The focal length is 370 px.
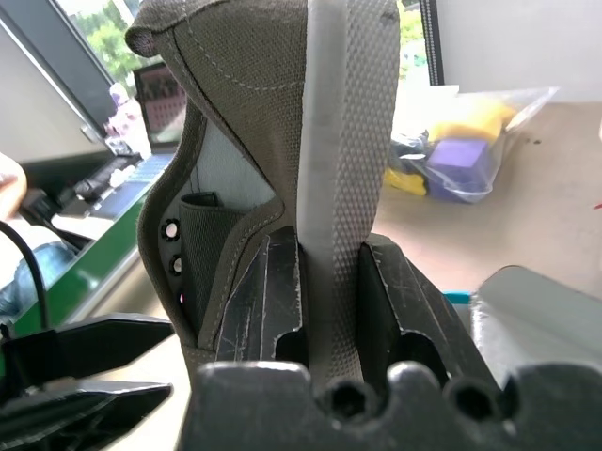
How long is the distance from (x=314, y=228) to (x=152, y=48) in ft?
0.220

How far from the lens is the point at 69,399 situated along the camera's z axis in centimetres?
14.0

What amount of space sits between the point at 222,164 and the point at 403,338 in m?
0.087

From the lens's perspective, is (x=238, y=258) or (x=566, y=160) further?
(x=566, y=160)

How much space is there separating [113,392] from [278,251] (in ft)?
0.387

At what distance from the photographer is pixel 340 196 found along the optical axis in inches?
2.97

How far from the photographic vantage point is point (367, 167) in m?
0.078

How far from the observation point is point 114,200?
2.872 feet

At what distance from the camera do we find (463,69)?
0.654 meters

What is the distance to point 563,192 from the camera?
0.369 meters

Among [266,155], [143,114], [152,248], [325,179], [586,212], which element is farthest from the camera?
[143,114]

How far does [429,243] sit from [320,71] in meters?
0.340

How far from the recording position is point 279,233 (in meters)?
0.085

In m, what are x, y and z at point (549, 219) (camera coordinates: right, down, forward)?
(0.240, -0.007, 0.353)

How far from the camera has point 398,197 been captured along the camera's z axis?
1.464 feet

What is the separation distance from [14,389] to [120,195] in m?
0.780

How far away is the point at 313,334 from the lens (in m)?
0.081

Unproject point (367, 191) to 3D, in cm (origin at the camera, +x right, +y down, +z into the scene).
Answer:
(1.5, -0.8, 8.0)

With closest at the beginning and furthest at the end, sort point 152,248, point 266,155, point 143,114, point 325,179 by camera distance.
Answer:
point 325,179, point 266,155, point 152,248, point 143,114

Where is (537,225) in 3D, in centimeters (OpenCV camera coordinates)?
(22.8, -0.1, 35.2)

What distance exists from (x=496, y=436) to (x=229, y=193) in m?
0.103

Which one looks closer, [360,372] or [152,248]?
[360,372]

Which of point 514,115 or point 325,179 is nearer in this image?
point 325,179
